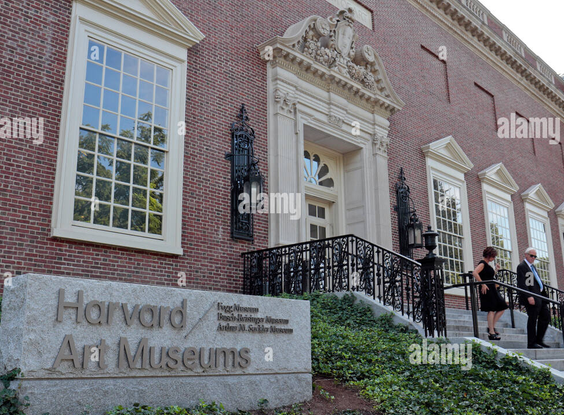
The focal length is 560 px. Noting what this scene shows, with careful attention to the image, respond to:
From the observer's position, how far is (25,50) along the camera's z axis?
8727mm

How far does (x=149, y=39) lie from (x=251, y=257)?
4.52 m

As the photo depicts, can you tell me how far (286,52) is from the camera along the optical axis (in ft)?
42.4

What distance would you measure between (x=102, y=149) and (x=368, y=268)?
16.9ft

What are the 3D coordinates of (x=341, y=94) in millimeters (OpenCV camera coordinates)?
(1477, -2820, 14209)

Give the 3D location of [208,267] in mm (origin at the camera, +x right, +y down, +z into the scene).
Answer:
(-1372, 1118, 10363)

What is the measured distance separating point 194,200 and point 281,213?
2.07 metres

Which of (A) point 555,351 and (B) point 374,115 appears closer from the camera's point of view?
(A) point 555,351

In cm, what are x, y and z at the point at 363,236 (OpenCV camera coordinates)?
(204, 72, 1405)

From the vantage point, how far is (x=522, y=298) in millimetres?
10674

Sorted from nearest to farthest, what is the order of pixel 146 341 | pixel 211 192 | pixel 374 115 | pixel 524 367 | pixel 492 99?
pixel 146 341
pixel 524 367
pixel 211 192
pixel 374 115
pixel 492 99

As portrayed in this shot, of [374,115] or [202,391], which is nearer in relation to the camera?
[202,391]

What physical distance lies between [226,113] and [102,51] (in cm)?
281

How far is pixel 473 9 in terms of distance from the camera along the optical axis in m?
22.3

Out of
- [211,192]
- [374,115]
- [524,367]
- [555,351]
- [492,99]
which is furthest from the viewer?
[492,99]

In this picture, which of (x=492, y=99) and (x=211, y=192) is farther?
(x=492, y=99)

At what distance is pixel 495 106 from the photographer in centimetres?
2164

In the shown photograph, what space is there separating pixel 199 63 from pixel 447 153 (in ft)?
31.1

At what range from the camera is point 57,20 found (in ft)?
30.3

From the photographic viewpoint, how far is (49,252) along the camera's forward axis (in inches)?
328

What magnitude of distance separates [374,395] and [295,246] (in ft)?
16.2

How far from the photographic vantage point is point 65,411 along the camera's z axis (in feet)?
14.1

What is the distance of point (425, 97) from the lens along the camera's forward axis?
17.7m
